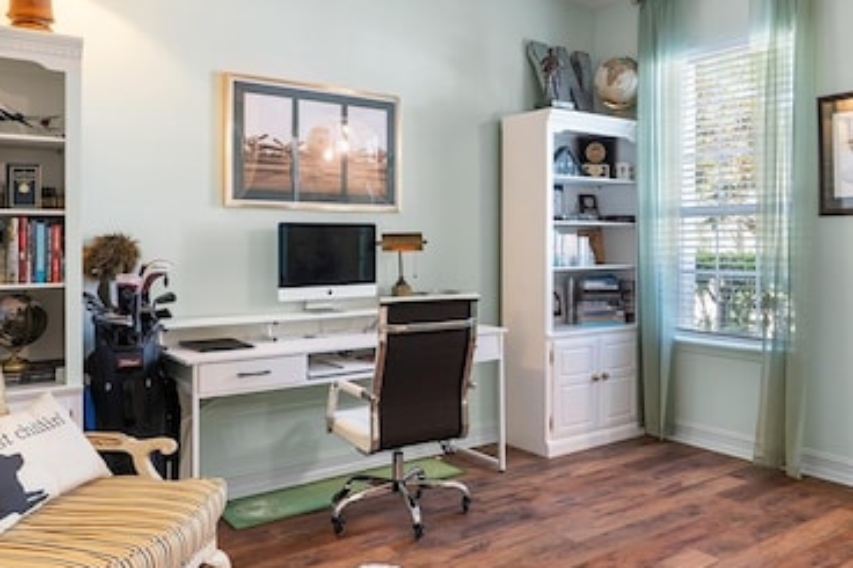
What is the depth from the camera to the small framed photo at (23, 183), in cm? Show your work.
Opposite edges: (23, 163), (23, 208)
True span parallel to the image plane ≈ 17.4 cm
Apparent span = 208 - 163 = 45 px
Focal length ≈ 760 px
Depth = focal length × true span / apparent span = 760 × 17.4 / 45 = 293.9 cm
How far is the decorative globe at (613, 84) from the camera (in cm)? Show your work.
Opposite edges: (616, 56), (616, 112)
True span parallel to the image plane ≈ 36.0 cm
Apparent span = 112 - 56 = 56 px
Depth = focal length × true span / apparent span = 760 × 36.0 / 56 = 488.6 cm
